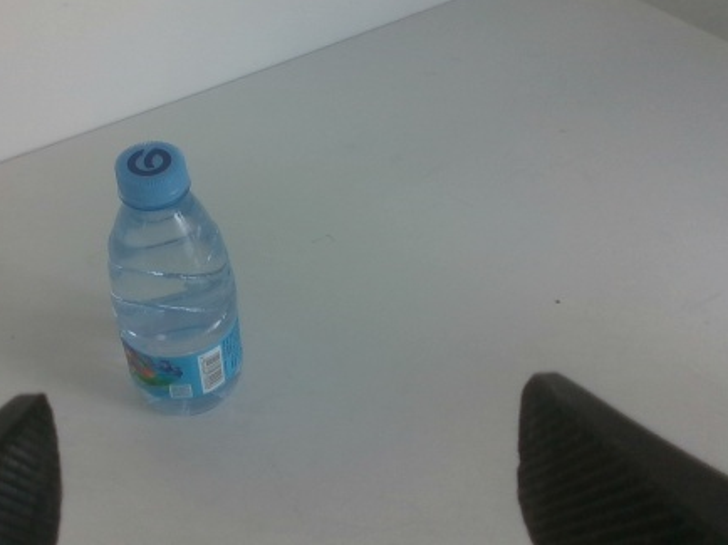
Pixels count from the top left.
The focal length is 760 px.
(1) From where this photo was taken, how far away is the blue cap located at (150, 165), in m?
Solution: roughly 0.33 metres
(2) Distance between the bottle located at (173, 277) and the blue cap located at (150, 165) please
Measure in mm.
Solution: roughly 56 millimetres
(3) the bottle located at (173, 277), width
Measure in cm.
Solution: roughly 6 centimetres
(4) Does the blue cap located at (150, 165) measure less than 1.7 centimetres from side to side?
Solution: no
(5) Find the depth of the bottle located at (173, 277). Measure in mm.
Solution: roughly 356 millimetres
